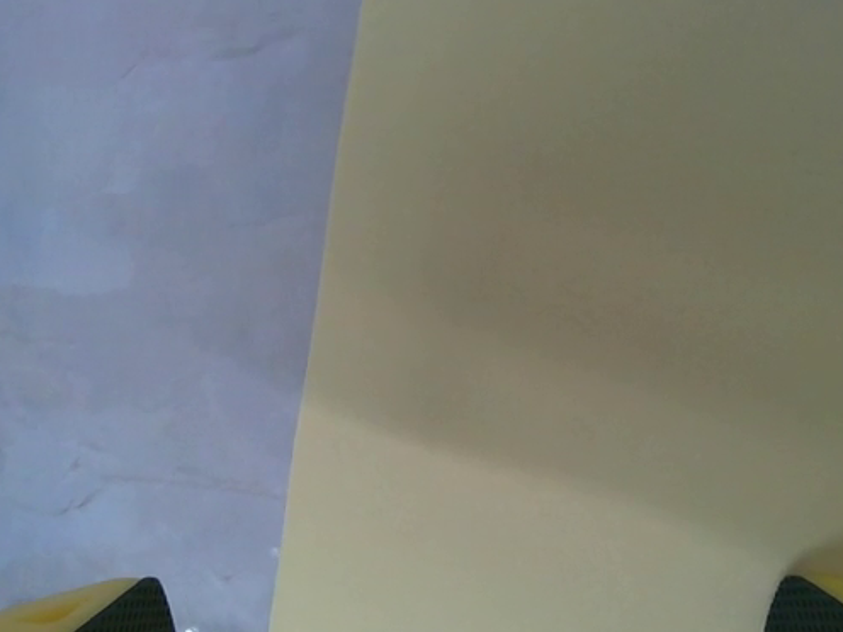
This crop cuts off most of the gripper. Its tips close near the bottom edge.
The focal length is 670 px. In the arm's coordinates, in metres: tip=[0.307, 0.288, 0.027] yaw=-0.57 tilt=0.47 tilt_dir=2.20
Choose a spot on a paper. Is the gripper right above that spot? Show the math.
Paper: pixel (665, 340)
Where the gripper would land: (522, 543)
Offset right in the image ≈ 0.020 m
Offset up in the image ≈ 0.037 m
Image right, in the arm's axes = (cos(yaw), sin(yaw)) = (cos(-0.57), sin(-0.57)) = (0.842, -0.540)
Image up, in the arm's axes = (-sin(yaw), cos(yaw)) = (0.540, 0.842)
Move = offset right * image right + offset up * image up = 0.020 * (0.842, -0.540) + 0.037 * (0.540, 0.842) = (0.037, 0.020) m
Goal = tip + move = (0.307, 0.288) + (0.037, 0.020) = (0.344, 0.308) m
Length of the move = sqrt(0.037^2 + 0.020^2) = 0.042 m
Lined up (within 0.02 m)? 0.042 >= 0.02, so no
